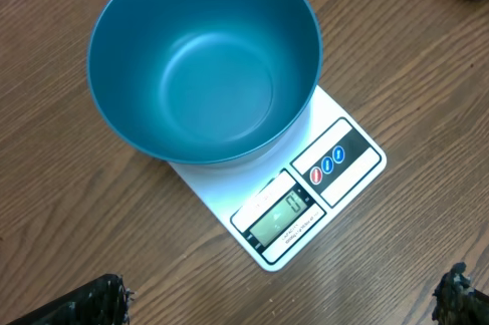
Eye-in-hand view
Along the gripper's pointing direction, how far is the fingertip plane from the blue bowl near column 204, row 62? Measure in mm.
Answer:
242 mm.
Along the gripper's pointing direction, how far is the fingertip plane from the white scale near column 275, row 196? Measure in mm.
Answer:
183 mm.
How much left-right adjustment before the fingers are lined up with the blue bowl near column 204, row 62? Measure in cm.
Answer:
Left 7.3 cm.
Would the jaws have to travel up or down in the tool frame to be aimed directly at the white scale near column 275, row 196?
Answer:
Down.
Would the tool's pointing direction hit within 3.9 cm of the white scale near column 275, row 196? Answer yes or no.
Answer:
No.
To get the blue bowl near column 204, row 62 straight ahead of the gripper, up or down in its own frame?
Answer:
Up.
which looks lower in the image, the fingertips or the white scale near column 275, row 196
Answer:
The fingertips.
